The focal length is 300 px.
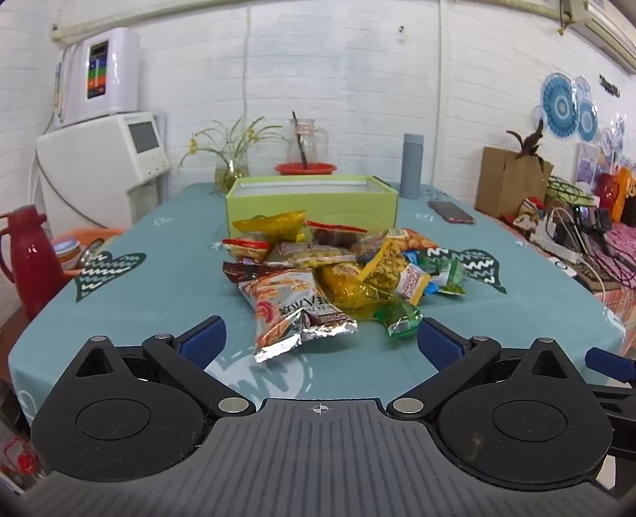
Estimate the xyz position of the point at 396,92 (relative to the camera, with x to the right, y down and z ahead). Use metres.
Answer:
(0.244, -0.530, 0.890)

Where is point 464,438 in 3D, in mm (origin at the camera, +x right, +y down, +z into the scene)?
(28, 39, 46)

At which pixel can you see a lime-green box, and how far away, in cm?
(312, 201), 45.8 cm

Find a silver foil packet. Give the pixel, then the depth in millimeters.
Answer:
(296,314), 257 millimeters

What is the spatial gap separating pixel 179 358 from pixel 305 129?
84.8 cm

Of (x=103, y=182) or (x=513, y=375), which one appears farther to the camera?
(x=103, y=182)

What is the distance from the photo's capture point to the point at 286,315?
256mm

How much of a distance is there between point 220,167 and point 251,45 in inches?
16.98

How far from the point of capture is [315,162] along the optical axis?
35.22 inches

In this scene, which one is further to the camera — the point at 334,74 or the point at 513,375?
the point at 334,74

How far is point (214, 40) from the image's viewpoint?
0.758 metres

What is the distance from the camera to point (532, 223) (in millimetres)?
816

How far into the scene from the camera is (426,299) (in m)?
0.353

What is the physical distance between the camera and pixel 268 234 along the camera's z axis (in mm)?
384

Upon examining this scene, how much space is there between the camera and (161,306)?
321 mm

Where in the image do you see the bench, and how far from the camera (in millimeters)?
(119,302), 316 millimeters

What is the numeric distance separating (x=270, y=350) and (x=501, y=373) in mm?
198

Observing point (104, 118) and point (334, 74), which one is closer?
point (104, 118)

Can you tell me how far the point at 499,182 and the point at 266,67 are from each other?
35.07 inches

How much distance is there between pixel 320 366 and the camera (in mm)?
255
